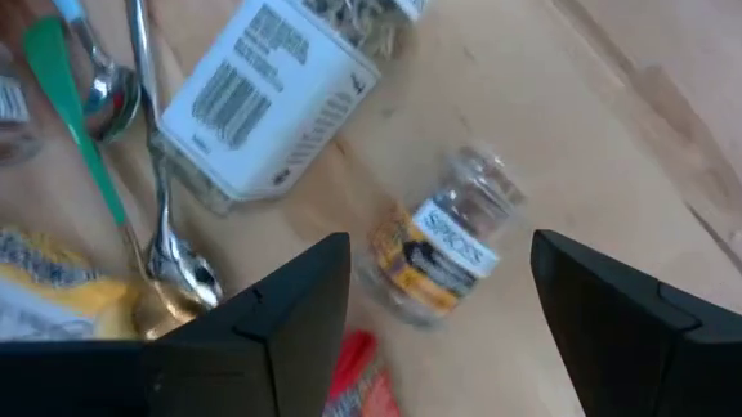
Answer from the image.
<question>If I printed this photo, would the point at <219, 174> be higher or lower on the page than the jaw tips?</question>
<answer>higher</answer>
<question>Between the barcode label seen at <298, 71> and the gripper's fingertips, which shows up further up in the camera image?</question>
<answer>the barcode label seen at <298, 71></answer>
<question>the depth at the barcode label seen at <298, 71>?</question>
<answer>5.3 in</answer>
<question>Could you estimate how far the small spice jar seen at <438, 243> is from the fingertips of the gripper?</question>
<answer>0.8 in</answer>
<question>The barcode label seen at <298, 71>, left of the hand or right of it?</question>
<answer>left</answer>
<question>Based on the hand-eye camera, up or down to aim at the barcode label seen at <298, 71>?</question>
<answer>up</answer>
